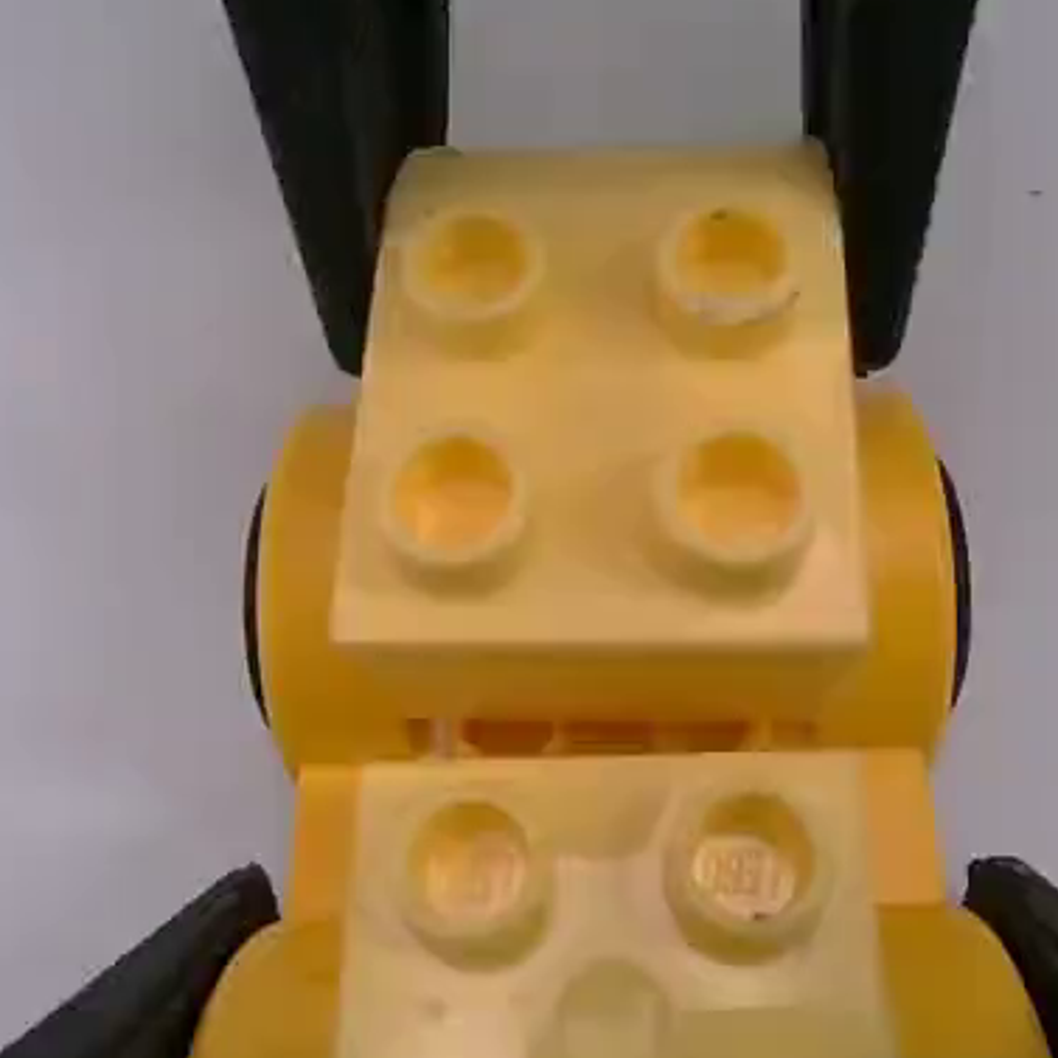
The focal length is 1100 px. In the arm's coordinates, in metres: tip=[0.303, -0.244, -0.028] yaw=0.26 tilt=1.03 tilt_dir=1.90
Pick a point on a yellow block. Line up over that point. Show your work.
Yellow block: at (601, 514)
Where the gripper would land: (627, 924)
Gap right in the picture ≈ 0.003 m
Gap up in the picture ≈ 0.014 m
Picture right, in the arm's axes = (cos(yaw), sin(yaw)) = (cos(0.26), sin(0.26)) = (0.966, 0.257)
Picture up, in the arm's axes = (-sin(yaw), cos(yaw)) = (-0.257, 0.966)
Move = gap right × picture right + gap up × picture up = 0.003 × (0.966, 0.257) + 0.014 × (-0.257, 0.966) = (-0.001, 0.014) m
New position = tip + move = (0.303, -0.244) + (-0.001, 0.014) = (0.302, -0.230) m
Length of the move = √((-0.001)² + 0.014²) = 0.014 m
Already lined up (within 0.02 m)? 0.014 < 0.02, so yes
